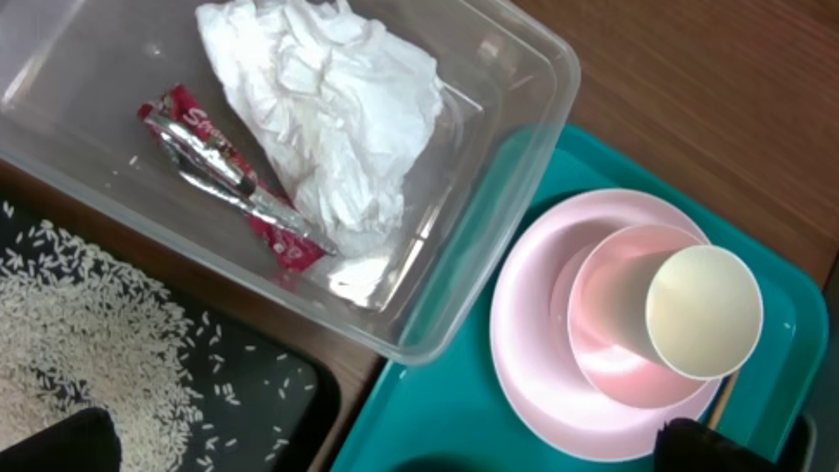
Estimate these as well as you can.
(1) Does the extended centerline of the gripper come within 40 mm of the red wrapper at (296, 251)?
Solution: no
(2) You're trying to reach the cup at (670, 301). Move left or right?
Solution: right
(3) Give the depth of the red wrapper at (296, 251) relative to the camera. Measure in mm. Roughly is fine. Just the number.
Solution: 343
(4) Lateral offset direction of the pale-pink plate at (597, 429) relative to the TCP: left or right?
Solution: right
(5) Going 100 mm along the direction the fingers point: short of the pale-pink plate at (597, 429) still?
Solution: yes
